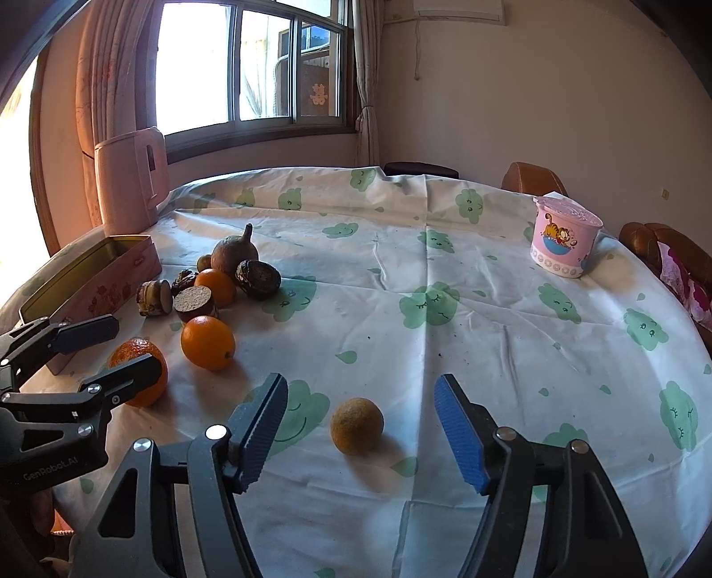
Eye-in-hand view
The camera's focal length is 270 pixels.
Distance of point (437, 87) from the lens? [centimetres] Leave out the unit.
172

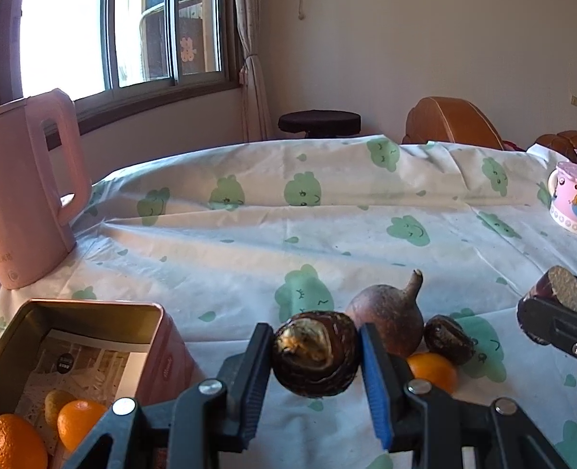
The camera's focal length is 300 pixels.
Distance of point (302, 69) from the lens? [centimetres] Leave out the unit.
218

